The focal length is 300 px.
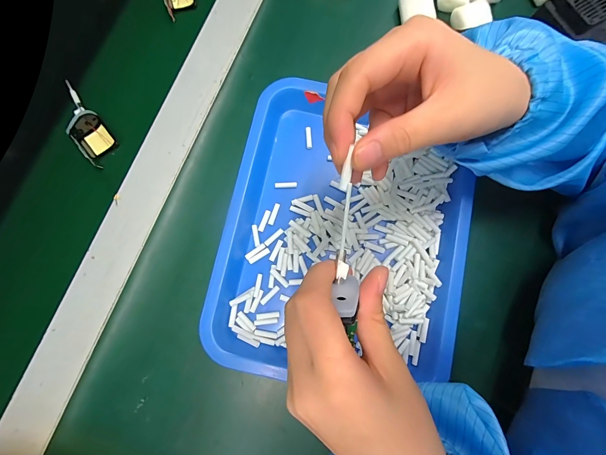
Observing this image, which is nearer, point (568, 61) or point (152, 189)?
point (568, 61)

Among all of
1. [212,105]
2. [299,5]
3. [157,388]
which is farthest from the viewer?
[299,5]

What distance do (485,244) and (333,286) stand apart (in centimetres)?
24.7

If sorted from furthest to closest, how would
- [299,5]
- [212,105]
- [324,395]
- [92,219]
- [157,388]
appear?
[92,219] → [299,5] → [212,105] → [157,388] → [324,395]

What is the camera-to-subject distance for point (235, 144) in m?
0.328

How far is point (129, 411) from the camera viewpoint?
276 millimetres

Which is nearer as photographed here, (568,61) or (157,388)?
(568,61)

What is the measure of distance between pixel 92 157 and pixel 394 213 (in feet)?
1.056

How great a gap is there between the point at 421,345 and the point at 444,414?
0.316ft

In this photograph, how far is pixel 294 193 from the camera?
0.306 metres

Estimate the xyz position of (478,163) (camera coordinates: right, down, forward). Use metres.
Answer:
(0.117, -0.043, 0.199)

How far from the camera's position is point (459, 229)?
0.951 ft

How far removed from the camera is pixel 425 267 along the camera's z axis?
29.0cm

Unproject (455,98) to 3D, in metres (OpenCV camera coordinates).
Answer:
(0.074, -0.063, 0.145)

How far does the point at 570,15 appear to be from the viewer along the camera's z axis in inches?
12.12

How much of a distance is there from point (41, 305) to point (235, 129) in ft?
3.525

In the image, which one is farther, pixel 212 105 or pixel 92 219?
pixel 92 219

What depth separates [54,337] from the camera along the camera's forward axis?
28.4 centimetres

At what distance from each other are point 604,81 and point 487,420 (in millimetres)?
212

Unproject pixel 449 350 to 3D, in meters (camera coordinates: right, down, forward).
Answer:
(0.125, 0.105, 0.254)

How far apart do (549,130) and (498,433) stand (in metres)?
0.192

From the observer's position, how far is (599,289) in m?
0.205

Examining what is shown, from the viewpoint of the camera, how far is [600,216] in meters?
0.245
